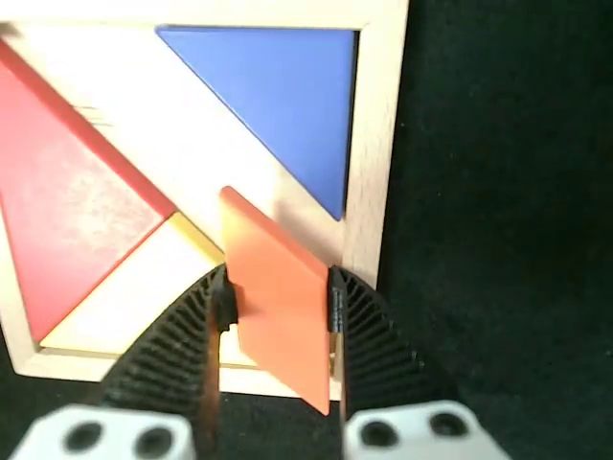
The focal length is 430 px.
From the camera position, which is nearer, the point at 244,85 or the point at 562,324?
the point at 244,85

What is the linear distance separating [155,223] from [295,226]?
4.2cm

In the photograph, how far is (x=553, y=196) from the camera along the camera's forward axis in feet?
0.395

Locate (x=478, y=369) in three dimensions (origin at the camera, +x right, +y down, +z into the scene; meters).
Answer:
(0.058, 0.048, 0.144)

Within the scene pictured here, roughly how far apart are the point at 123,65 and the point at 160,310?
0.075m

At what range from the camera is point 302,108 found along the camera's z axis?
0.375 feet

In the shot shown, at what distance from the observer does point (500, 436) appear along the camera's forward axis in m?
0.155

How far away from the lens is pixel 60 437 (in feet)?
0.237

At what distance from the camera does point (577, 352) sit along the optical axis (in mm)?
139

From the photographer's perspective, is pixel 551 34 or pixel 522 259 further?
pixel 522 259

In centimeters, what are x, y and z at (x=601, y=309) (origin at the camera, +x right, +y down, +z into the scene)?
(9.1, 2.6, 13.2)

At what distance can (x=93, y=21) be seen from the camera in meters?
0.111

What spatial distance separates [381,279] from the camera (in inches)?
5.31

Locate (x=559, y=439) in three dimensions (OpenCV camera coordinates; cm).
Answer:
(9.1, 7.6, 15.3)

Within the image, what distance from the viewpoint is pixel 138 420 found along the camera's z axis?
76mm

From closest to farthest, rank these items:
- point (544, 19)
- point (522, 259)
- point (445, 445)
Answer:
point (445, 445)
point (544, 19)
point (522, 259)

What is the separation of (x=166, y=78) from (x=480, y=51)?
8.1cm

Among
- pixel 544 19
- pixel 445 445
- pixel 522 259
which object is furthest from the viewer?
pixel 522 259

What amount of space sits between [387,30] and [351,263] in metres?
0.064

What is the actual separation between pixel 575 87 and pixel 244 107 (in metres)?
0.084

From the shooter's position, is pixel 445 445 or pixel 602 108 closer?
pixel 445 445

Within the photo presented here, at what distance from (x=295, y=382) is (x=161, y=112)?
88 mm

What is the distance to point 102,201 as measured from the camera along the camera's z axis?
0.129m
